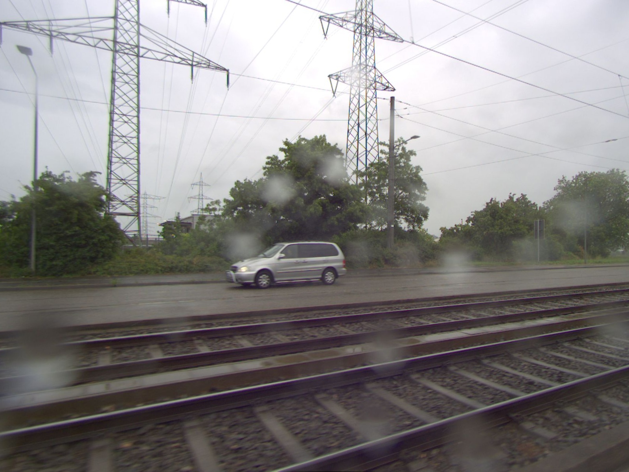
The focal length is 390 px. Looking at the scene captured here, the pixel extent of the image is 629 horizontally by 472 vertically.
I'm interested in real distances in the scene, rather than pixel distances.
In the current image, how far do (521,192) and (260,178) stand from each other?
42.3 m

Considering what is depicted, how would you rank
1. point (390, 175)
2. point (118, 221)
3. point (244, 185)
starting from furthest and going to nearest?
point (390, 175), point (244, 185), point (118, 221)

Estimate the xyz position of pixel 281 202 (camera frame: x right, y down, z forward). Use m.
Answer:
(-1.84, -1.81, 22.04)

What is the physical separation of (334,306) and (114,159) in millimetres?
33751

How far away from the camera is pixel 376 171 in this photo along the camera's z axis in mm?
28526

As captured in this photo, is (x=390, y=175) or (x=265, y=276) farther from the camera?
(x=390, y=175)

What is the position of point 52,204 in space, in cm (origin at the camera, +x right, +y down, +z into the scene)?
(-1105, -129, 1695)

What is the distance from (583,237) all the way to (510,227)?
29.0 m

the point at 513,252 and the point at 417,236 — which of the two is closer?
the point at 417,236

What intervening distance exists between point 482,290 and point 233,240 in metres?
15.3

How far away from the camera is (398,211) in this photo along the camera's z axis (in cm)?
3012

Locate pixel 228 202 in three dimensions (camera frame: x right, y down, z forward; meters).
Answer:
(-4.93, -1.85, 22.78)

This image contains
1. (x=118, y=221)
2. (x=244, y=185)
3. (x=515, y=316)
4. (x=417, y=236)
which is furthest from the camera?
(x=417, y=236)

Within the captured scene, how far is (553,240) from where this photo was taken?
40.9m

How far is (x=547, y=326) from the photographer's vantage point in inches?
284

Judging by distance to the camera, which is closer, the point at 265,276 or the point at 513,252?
the point at 265,276

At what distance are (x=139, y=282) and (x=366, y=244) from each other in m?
14.9

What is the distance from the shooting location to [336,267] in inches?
634

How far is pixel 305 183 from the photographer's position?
24664mm

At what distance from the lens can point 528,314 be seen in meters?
8.58

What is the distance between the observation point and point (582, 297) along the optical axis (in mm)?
11348

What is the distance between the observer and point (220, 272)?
68.9ft

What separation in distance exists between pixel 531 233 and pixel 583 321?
32158 mm
